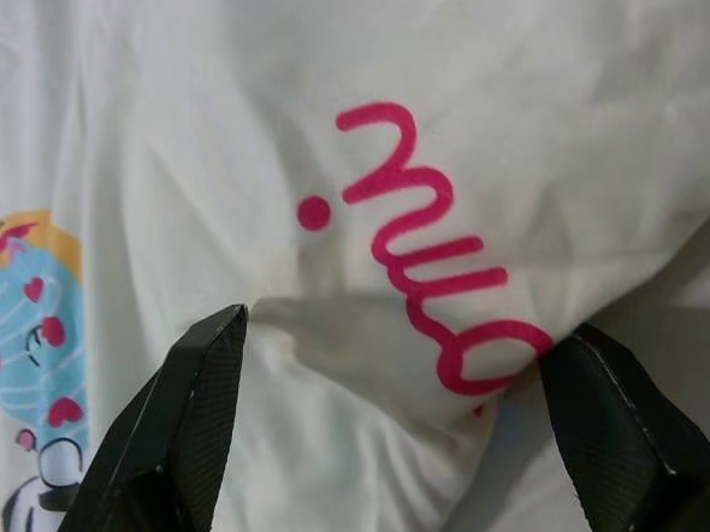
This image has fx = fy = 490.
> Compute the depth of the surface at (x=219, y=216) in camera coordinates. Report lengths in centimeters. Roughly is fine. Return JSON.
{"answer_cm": 12}
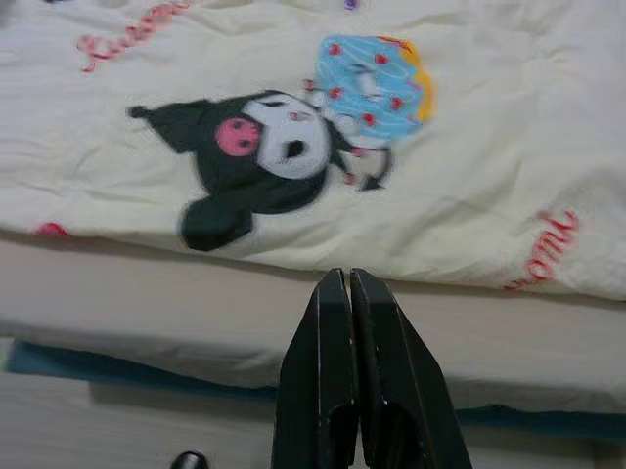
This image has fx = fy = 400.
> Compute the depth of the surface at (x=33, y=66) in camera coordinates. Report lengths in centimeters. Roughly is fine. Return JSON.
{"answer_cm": 41}
